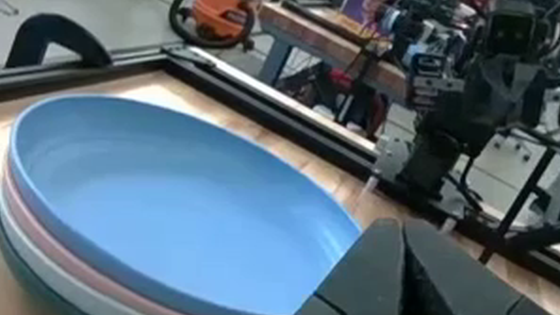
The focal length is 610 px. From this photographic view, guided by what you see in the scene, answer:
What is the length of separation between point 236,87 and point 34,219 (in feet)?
2.001

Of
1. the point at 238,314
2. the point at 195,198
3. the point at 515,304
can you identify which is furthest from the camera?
the point at 195,198

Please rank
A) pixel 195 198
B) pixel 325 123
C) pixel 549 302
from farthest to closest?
1. pixel 325 123
2. pixel 549 302
3. pixel 195 198

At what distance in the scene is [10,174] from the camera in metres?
0.277

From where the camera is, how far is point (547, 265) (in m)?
0.726

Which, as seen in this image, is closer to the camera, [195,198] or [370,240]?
[370,240]

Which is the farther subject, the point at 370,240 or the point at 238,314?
the point at 238,314

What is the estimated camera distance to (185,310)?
0.827 ft

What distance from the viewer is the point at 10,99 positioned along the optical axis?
564 millimetres

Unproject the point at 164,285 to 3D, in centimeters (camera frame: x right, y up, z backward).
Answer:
(-4.4, -5.0, -24.9)

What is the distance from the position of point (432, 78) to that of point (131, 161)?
338mm

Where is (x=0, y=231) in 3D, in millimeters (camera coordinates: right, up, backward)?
(-119, -31, -279)

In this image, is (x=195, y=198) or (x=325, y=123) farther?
(x=325, y=123)

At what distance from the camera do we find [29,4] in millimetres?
3591

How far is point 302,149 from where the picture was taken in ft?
2.553

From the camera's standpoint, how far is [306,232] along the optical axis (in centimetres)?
38.6

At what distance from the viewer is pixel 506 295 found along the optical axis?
72 millimetres

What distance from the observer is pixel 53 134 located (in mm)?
332

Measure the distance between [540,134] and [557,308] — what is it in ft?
0.761

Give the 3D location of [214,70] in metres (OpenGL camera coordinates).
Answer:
(-0.089, 0.121, -0.865)

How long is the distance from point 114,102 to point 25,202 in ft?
0.407

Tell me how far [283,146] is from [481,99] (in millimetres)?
280

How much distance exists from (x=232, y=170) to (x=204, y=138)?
2.8cm
